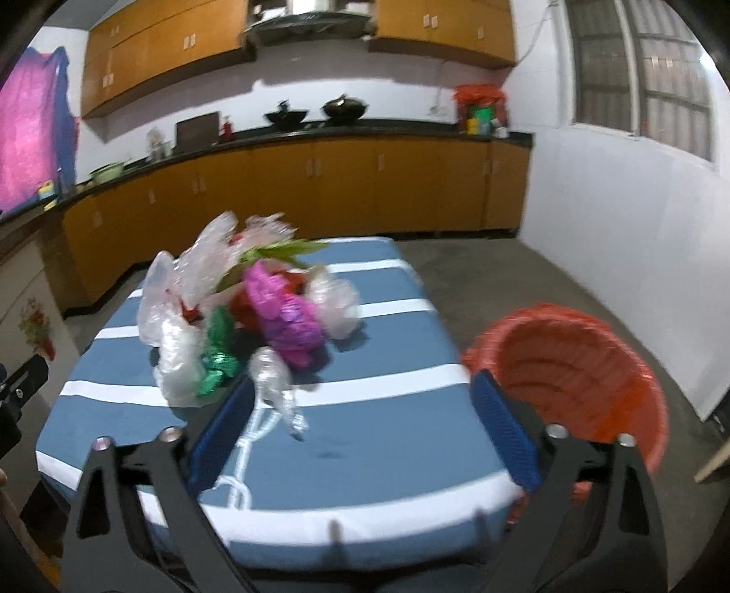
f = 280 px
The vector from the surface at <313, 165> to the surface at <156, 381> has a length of 5.2 feet.
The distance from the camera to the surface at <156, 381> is 0.8 feet.
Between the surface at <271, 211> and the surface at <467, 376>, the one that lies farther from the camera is the surface at <271, 211>.
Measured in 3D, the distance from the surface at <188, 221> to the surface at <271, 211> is 2.0 feet.
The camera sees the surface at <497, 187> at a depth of 5.8 feet.
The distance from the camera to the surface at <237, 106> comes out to 5.5 feet.
